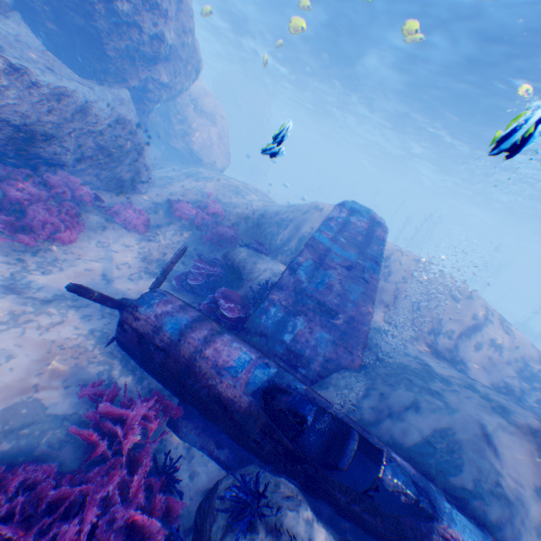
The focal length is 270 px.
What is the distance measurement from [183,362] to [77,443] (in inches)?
71.7

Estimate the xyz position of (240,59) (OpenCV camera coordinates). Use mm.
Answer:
(-3630, -25510, 32719)

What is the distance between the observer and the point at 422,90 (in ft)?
62.3

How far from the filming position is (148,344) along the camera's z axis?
467 centimetres

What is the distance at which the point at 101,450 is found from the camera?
3709mm

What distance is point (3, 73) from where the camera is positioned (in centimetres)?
620

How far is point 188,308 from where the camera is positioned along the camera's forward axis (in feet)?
16.9

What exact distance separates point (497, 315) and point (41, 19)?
55.7ft

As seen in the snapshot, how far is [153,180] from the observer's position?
1331 cm

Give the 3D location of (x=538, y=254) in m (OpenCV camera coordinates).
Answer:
(60.99, -3.55, 61.47)

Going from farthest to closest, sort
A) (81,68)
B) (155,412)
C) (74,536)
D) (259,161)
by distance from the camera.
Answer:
(259,161) > (81,68) > (155,412) > (74,536)

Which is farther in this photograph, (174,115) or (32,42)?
(174,115)

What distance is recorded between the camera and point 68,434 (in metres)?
4.01

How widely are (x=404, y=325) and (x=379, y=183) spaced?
80.8 m

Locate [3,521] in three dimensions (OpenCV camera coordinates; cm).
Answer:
(-294, 277, 298)

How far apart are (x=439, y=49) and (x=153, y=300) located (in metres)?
19.0

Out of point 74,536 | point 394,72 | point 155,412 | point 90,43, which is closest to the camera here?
point 74,536

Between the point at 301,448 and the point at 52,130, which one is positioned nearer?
the point at 301,448

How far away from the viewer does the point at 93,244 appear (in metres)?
7.91

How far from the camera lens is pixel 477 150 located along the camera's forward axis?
24188 millimetres

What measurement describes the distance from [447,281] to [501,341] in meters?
2.23

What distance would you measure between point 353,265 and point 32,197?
906 cm

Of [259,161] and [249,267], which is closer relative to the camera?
[249,267]
